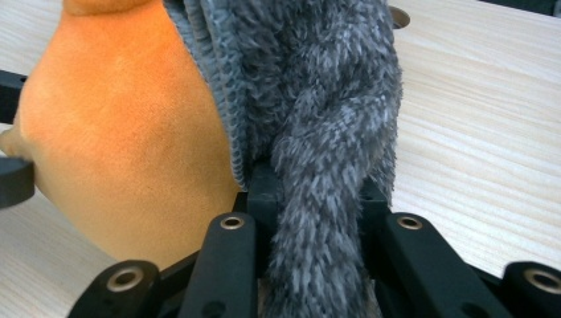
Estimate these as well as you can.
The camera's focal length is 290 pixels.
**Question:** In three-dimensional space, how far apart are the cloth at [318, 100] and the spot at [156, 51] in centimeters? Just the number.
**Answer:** 5.0

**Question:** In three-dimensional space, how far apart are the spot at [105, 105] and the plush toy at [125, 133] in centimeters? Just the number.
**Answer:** 1.2

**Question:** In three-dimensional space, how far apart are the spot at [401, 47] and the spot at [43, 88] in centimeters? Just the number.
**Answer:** 28.7

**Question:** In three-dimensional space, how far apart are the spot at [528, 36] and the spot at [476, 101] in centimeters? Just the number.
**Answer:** 13.0

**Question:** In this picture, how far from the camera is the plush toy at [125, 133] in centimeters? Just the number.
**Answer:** 9.7

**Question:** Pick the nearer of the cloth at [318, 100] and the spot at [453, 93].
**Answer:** cloth at [318, 100]

